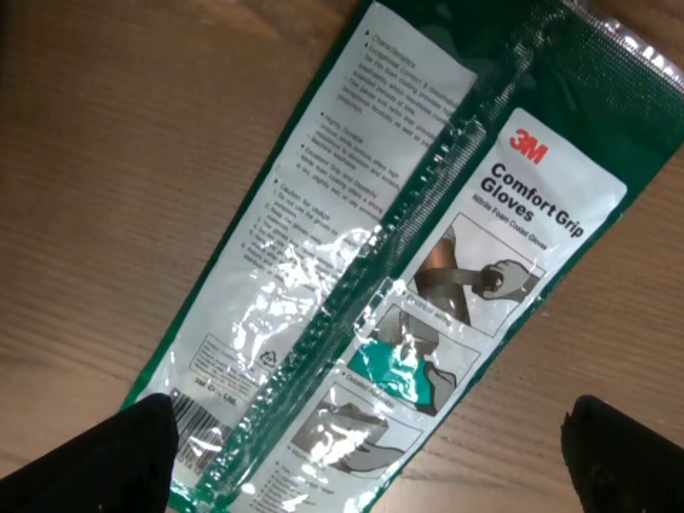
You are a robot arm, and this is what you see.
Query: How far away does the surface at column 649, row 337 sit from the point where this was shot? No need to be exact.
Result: 21cm
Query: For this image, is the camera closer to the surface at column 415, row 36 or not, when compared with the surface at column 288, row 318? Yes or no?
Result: yes
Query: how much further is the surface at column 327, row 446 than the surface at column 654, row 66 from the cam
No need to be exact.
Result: 5cm
